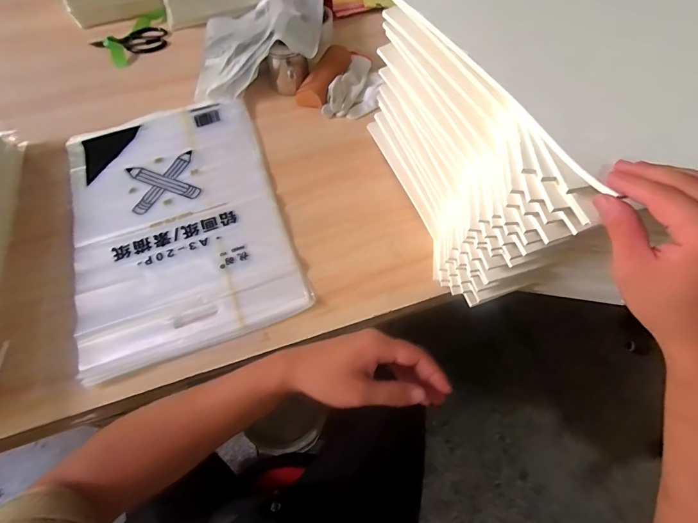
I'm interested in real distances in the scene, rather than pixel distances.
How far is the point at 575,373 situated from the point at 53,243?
1.376 meters

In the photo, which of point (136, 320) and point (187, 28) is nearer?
point (136, 320)

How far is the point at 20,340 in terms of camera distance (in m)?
0.514

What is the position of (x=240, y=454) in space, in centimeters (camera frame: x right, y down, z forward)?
(-33.9, 60.5, 113.9)

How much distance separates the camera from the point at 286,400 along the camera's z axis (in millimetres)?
990

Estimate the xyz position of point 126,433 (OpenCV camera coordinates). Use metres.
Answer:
(-0.199, 0.154, 0.325)

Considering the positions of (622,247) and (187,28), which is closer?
(622,247)

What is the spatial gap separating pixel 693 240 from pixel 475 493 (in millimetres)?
1076

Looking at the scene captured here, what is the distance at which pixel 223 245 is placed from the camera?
57.6 centimetres

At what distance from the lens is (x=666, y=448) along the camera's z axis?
261mm

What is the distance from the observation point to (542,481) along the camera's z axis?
108.3 cm

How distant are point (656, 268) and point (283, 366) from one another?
0.952 feet

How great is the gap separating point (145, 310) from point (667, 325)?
0.579m

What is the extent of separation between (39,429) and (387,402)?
18.54 inches

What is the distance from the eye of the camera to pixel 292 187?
642 mm

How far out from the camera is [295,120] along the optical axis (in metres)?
0.722

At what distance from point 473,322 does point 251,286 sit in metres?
0.939

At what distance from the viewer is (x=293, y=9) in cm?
74.0

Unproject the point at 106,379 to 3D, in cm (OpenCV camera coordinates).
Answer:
(-32.0, 15.6, 48.0)

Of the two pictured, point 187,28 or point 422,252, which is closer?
point 422,252

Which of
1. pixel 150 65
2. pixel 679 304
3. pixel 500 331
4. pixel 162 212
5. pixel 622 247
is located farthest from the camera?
pixel 500 331

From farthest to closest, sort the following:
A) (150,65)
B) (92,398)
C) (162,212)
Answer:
(150,65)
(162,212)
(92,398)

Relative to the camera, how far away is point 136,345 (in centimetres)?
50.2
